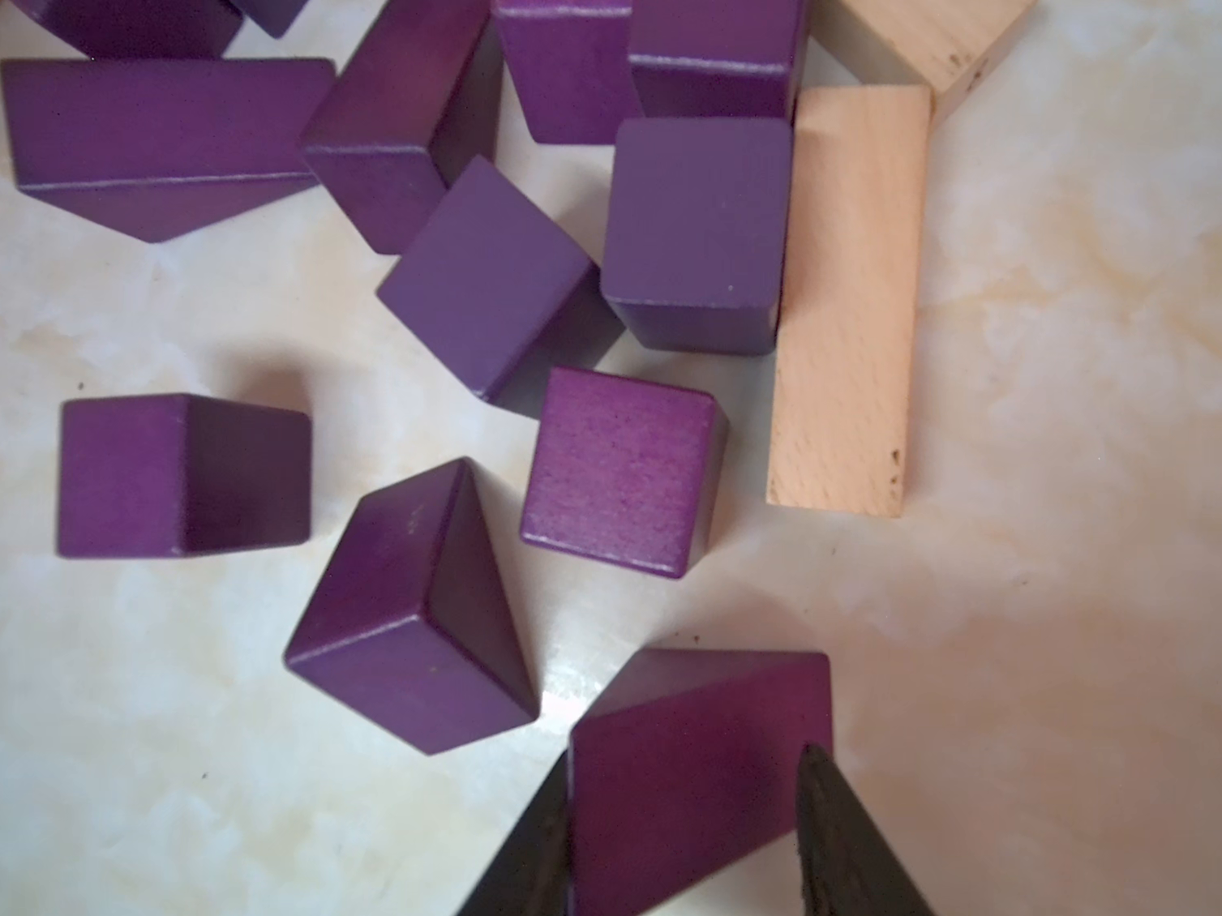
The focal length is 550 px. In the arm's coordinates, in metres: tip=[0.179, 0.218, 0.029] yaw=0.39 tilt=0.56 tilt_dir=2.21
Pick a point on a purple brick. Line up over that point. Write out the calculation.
Purple brick: at (404, 643)
Where the gripper would land: (690, 778)
Offset right in the image ≈ -0.051 m
Offset up in the image ≈ 0.021 m
Image right, in the arm's axes = (cos(yaw), sin(yaw)) = (cos(0.39), sin(0.39)) = (0.925, 0.380)
Image up, in the arm's axes = (-sin(yaw), cos(yaw)) = (-0.380, 0.925)
Move = offset right · image right + offset up · image up = -0.051 · (0.925, 0.380) + 0.021 · (-0.380, 0.925) = (-0.055, 0.000) m
New position = tip + move = (0.179, 0.218) + (-0.055, 0.000) = (0.124, 0.218) m
Length of the move = √((-0.055)² + 0.000²) = 0.055 m
Lined up before the move (within 0.02 m)? 0.055 ≥ 0.02, so no
